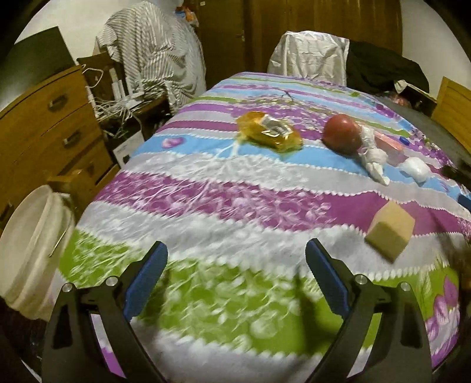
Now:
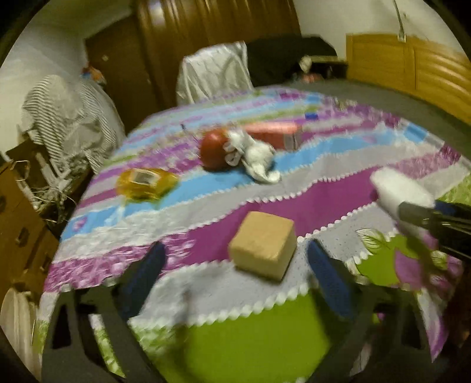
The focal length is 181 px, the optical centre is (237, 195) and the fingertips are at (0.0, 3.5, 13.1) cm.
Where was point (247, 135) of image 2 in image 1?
[373, 134]
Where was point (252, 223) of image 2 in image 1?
[392, 209]
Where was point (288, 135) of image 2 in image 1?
[395, 150]
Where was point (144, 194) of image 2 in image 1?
[270, 142]
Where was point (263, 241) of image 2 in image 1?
[400, 225]
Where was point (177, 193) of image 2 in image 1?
[302, 155]
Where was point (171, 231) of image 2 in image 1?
[304, 187]
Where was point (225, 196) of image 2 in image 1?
[350, 178]
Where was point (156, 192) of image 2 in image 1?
[284, 145]
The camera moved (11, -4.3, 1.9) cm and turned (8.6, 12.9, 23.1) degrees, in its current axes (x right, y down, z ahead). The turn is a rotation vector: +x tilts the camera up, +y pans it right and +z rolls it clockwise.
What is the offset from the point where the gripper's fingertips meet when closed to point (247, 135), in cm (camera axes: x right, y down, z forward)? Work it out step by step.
In image 1: (373, 134)
Lens distortion: too large to triangulate
Estimated depth ~ 27.3 cm
Right of the camera ~ 1.6 cm
Down from the camera ~ -9.4 cm
From the fingertips = (right, down, depth) - fingertips = (1.6, -9.4, 27.3) - (0.0, 3.5, 13.1) = (1.6, -12.9, 14.2) cm
Is that point where the fingertips would close? no
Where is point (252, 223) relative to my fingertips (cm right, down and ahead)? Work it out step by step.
In image 1: (392, 209)
Lens distortion: too large to triangulate
Estimated depth ~ 14.4 cm
Right of the camera = (x - centre x) * depth / focal length = (252 - 237) * 14.4 / 181 = 1.2 cm
Down from the camera = (y - centre y) * depth / focal length = (223 - 195) * 14.4 / 181 = 2.2 cm
From the fingertips = (right, down, depth) - fingertips = (1.2, 2.2, 14.4) - (0.0, 3.5, 13.1) = (1.2, -1.3, 1.3) cm
Is that point where the fingertips would close? no
